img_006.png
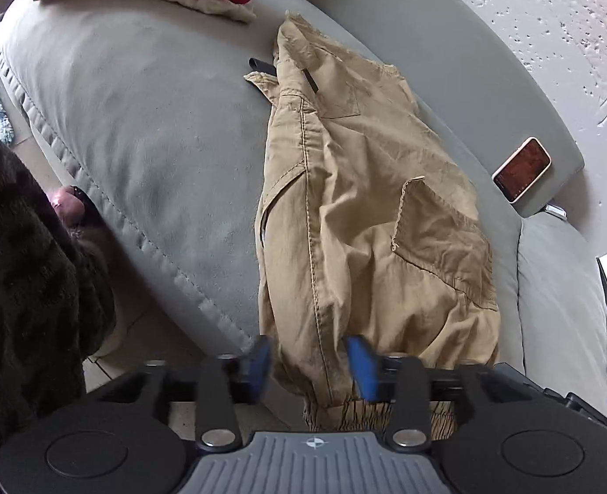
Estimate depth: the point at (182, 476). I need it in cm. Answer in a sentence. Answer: The depth of the point at (182, 476) is 4.3 centimeters.
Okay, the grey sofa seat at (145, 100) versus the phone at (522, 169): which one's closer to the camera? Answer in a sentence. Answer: Between the phone at (522, 169) and the grey sofa seat at (145, 100), the nearer to the camera turns out to be the grey sofa seat.
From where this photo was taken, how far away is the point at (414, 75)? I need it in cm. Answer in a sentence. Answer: The z-distance from the camera to the point at (414, 75) is 61.4 centimeters.
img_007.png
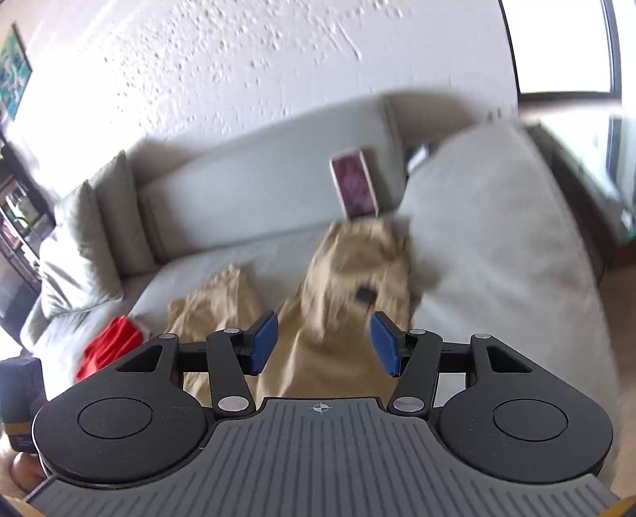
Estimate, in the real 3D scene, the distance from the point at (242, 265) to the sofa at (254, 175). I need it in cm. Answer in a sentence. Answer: A straight line from the point at (242, 265) to the sofa at (254, 175) would be 24.6 centimeters long.
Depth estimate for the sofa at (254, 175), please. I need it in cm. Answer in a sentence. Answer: Relative to the camera, the sofa at (254, 175) sits at a depth of 77.5 centimeters.
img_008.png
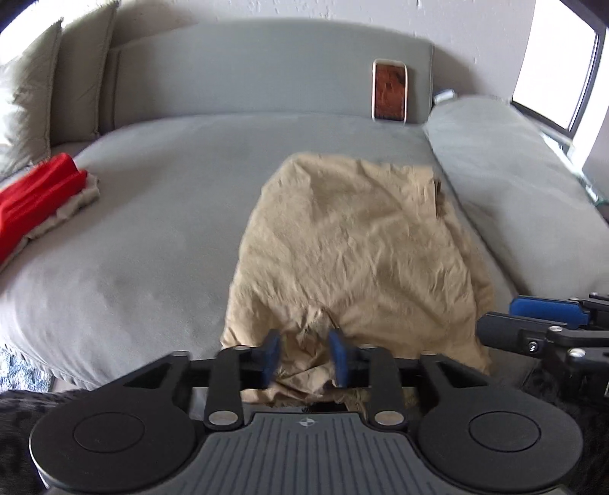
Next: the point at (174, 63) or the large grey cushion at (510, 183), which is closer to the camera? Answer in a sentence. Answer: Of the point at (174, 63) and the large grey cushion at (510, 183), the one in front from the camera's view is the large grey cushion at (510, 183).
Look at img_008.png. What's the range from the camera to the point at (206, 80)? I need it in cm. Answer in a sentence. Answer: The camera is separated from the point at (206, 80) by 55.9 centimeters.
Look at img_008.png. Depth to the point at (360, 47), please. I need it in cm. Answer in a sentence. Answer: The distance between the lens and the point at (360, 47) is 50.7 centimeters.
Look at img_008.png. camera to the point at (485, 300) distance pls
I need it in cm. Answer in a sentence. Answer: The depth of the point at (485, 300) is 16.0 centimeters.
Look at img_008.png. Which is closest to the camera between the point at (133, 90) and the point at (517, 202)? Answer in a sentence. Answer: When the point at (133, 90) and the point at (517, 202) are compared by distance to the camera, the closer is the point at (517, 202).
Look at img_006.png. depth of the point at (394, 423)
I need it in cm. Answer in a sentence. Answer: The camera's distance to the point at (394, 423) comes out to 5.9 centimeters.
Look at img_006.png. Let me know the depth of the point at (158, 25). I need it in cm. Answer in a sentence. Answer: The z-distance from the camera to the point at (158, 25) is 23.6 centimeters.
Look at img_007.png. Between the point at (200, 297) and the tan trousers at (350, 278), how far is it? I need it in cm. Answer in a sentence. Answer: The distance separating the tan trousers at (350, 278) and the point at (200, 297) is roughly 42.2 centimeters.
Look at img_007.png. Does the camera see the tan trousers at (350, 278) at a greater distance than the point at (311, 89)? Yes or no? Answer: no
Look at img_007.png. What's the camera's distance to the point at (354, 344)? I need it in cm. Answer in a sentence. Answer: Seen from the camera, the point at (354, 344) lies at a depth of 43.3 centimeters.
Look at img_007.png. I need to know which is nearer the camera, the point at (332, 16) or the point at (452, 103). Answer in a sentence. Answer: Comparing how far the point at (332, 16) and the point at (452, 103) are from the camera, the nearer is the point at (332, 16).
